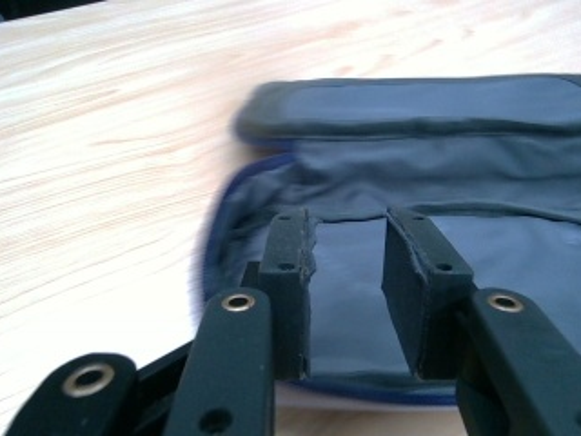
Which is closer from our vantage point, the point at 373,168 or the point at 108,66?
the point at 373,168

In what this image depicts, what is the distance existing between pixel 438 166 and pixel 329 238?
0.239 ft

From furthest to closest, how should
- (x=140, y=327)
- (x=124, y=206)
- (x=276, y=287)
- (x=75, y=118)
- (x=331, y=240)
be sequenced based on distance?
(x=75, y=118), (x=124, y=206), (x=331, y=240), (x=140, y=327), (x=276, y=287)

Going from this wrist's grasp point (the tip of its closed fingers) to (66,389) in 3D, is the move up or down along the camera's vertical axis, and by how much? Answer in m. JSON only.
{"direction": "down", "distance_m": 0.017}

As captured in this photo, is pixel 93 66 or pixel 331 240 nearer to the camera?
pixel 331 240

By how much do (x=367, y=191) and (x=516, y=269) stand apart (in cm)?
8.4

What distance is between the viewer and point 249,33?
1.137 feet

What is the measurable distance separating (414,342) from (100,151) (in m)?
0.240

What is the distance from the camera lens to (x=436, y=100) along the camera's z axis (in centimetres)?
22.1

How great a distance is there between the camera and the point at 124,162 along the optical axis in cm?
24.9

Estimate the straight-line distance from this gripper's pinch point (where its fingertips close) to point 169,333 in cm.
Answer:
10.1

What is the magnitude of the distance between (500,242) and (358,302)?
0.083 metres

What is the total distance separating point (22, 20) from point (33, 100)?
15.6cm

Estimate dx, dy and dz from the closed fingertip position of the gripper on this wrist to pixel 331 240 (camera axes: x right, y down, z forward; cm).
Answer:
(0.6, 0.4, 8.8)

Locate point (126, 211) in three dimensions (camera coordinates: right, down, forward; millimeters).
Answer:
(-91, -4, 222)

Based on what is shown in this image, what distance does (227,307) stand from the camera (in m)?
0.071

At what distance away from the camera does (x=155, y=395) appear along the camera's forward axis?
0.066 metres

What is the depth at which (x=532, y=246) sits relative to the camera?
19.3 centimetres

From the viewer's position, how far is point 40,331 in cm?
18.0

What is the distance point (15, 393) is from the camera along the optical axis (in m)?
0.164

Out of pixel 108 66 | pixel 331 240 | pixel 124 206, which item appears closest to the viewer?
pixel 331 240

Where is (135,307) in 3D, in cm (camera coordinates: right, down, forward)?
(-7.1, 4.1, 18.4)

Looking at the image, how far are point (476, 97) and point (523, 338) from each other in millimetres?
198

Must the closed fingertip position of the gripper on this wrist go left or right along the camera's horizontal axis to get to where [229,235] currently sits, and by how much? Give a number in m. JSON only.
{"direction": "left", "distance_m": 0.046}

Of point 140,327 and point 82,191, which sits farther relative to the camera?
point 82,191

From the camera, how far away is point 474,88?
228mm

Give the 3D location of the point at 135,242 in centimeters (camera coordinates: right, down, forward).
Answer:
(-8.0, 1.3, 20.8)
